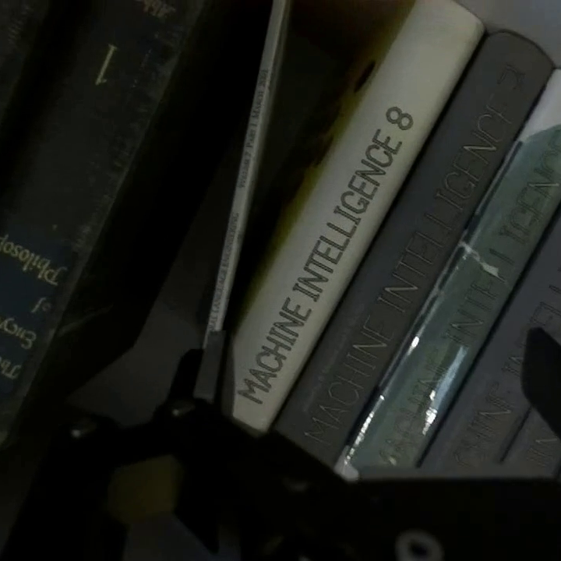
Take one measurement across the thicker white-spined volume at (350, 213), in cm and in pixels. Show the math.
Actual size ≈ 4.4 cm
Edge pixels: (307, 190), (378, 228)
Size in pixels = sqrt((378 - 307)^2 + (228 - 190)^2) = 81 px
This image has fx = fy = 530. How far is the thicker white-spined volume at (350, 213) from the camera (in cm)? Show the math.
Depth = focal length * actual size / size in pixels = 530 * 4.4 / 81 = 28.8 cm
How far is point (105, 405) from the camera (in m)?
0.447
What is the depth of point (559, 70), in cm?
28.3
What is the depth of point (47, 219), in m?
0.204
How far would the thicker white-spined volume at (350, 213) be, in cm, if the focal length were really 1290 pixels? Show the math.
Depth = focal length * actual size / size in pixels = 1290 * 4.4 / 81 = 70.1 cm
